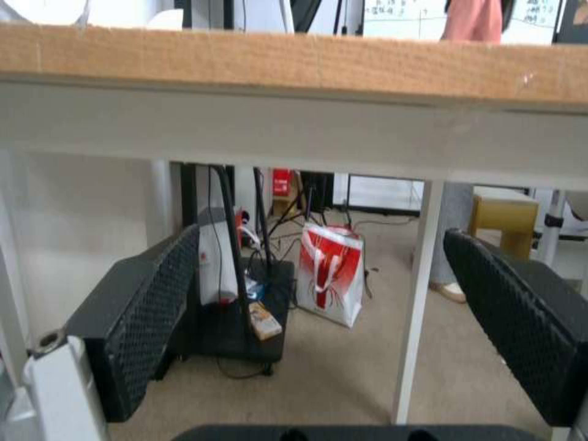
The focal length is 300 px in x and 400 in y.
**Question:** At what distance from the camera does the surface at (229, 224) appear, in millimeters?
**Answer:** Maybe 1039 millimeters.

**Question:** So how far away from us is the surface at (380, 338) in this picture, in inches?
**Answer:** It's roughly 52.0 inches from the lens.

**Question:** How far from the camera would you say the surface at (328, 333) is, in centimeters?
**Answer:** Close to 132.6 centimeters.

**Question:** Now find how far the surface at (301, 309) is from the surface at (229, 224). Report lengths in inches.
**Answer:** 23.2 inches or so.

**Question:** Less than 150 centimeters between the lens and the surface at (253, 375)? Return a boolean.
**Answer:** True

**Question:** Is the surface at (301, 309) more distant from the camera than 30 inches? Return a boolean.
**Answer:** True

